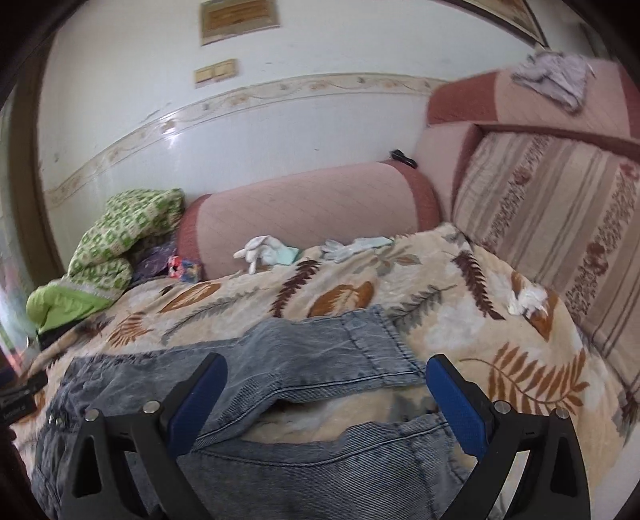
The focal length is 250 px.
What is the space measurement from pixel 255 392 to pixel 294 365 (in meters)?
0.049

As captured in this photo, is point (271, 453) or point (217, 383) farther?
point (271, 453)

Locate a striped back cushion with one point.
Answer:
[560, 224]

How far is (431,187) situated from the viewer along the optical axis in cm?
71.0

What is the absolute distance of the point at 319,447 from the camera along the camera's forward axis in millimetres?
190

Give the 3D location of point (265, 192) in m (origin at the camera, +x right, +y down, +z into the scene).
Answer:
(-0.172, -0.260, 0.663)

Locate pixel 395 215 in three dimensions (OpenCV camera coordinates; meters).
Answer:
(0.203, -0.193, 0.665)

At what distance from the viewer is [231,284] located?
1.873ft

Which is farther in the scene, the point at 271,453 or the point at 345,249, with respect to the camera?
the point at 345,249

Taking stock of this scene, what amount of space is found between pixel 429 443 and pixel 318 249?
1.737 ft

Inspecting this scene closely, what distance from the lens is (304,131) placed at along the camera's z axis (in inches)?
30.74

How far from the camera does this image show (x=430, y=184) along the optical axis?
0.714m

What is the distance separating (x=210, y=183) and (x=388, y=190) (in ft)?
2.110

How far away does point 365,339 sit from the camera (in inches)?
12.50

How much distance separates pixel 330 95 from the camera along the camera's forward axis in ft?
2.381

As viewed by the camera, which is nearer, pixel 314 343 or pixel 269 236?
pixel 314 343

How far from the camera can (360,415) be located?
21.0 cm

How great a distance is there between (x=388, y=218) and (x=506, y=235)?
33.4 centimetres
